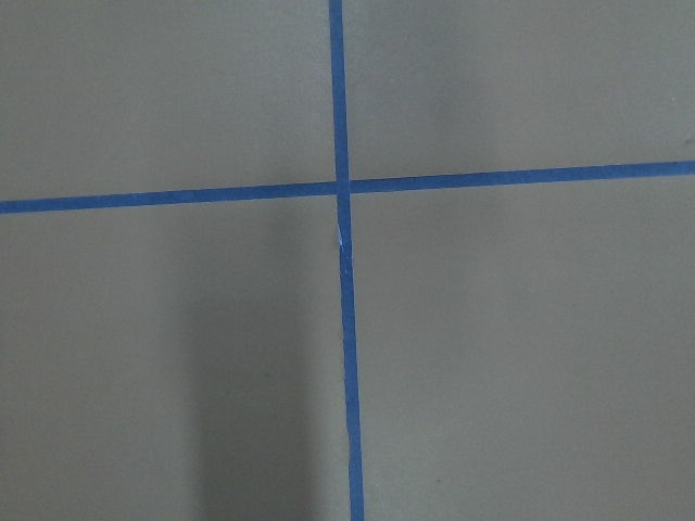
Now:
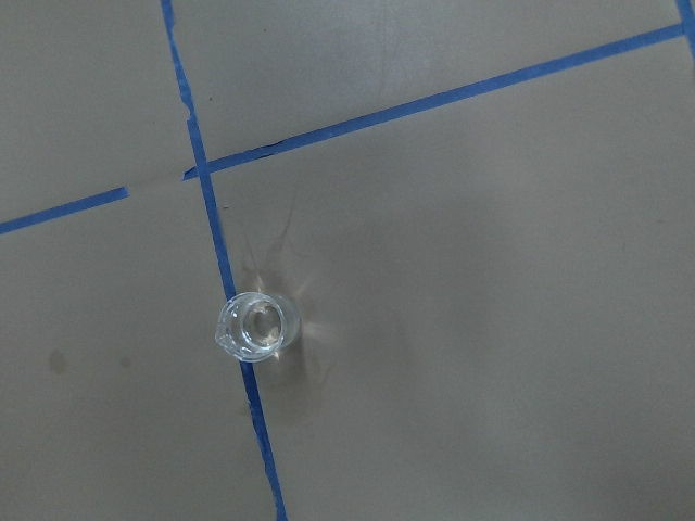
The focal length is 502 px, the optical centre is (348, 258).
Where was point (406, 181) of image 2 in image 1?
[41, 278]
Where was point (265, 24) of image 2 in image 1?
out of view
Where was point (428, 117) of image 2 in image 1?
[77, 217]
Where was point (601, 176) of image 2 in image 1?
[226, 316]
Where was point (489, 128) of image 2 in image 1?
[133, 243]
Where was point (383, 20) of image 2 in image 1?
[59, 106]
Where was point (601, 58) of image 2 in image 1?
[254, 198]
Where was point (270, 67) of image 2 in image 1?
out of view
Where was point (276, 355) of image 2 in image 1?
out of view
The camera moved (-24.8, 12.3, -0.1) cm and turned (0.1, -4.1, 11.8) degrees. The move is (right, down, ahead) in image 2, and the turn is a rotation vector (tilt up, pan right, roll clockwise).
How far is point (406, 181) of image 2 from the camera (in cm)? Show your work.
Match in image 1: (41, 278)
Lens distortion: small
Without the rotation = (41, 278) rotated by (-0.1, 4.1, -11.8) degrees = (98, 334)
Disparity in x = 98 − 406 = -308 px
Pixels from centre = 98 − 348 = -250 px
Depth = (focal length × move right − pixels from centre × move ahead) ÷ disparity = (502 × (-24.8) − (-250) × (-0.1)) ÷ (-308) = (-12449.6 − 25) ÷ (-308) = -12474.6 ÷ (-308) = 40.5 cm
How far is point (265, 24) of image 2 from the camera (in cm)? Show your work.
Match in image 1: out of view, so can't triangulate
Depth by eye ≈ 42.6 cm
